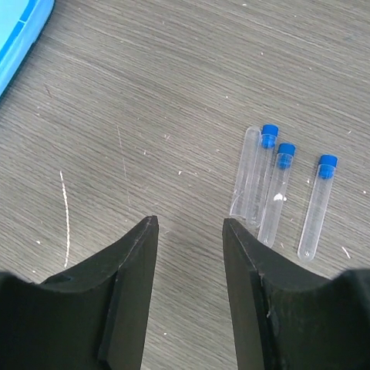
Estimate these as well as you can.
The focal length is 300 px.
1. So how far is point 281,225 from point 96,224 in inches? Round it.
Roughly 6 inches
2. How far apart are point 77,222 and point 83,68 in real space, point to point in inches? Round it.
Roughly 6 inches
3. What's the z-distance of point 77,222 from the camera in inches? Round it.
Roughly 10 inches
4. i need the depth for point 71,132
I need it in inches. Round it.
Roughly 10 inches
